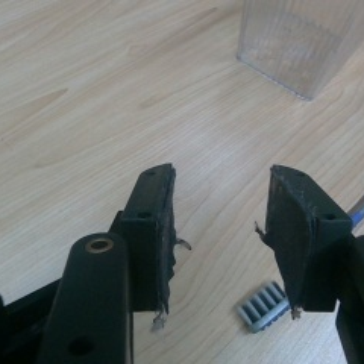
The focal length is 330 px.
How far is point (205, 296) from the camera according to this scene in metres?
0.19

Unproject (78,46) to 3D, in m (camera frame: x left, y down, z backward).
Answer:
(0.093, -0.121, -0.296)

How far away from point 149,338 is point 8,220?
11.5 cm

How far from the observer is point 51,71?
279mm

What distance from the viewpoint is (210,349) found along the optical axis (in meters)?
0.18

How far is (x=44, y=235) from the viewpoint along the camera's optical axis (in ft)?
0.68

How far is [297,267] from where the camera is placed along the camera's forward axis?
0.08 m

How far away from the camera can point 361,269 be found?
0.07 m

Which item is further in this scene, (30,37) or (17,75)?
(30,37)

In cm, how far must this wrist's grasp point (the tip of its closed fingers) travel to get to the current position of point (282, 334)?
11.5

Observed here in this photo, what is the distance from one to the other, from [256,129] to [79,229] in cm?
15.1

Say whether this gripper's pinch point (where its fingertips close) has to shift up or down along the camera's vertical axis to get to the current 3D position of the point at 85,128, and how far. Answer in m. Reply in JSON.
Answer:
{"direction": "up", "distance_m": 0.048}

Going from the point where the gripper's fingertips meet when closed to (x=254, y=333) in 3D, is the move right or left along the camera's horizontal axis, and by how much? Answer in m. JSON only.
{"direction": "right", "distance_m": 0.028}

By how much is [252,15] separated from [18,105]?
19.7 centimetres

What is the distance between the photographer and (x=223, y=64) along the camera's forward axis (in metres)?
0.29

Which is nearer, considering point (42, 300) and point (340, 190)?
point (42, 300)

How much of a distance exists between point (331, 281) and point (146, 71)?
247 mm

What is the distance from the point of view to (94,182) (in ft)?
0.75

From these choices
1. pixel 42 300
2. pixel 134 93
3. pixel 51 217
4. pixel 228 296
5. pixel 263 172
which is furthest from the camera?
pixel 134 93

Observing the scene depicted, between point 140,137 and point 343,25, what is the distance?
0.533ft

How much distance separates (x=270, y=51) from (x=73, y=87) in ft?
0.54

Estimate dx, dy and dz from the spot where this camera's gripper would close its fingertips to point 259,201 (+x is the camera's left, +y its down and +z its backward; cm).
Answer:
(-4.1, 0.6, -11.3)

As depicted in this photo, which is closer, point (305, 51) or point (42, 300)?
point (42, 300)

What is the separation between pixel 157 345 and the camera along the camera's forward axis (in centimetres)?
18.0

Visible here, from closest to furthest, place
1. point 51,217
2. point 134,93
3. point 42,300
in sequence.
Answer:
point 42,300 < point 51,217 < point 134,93

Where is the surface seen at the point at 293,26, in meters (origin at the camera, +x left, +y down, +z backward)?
(-0.082, -0.115, -0.240)

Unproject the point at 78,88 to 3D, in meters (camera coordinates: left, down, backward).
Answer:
(0.085, -0.076, -0.271)
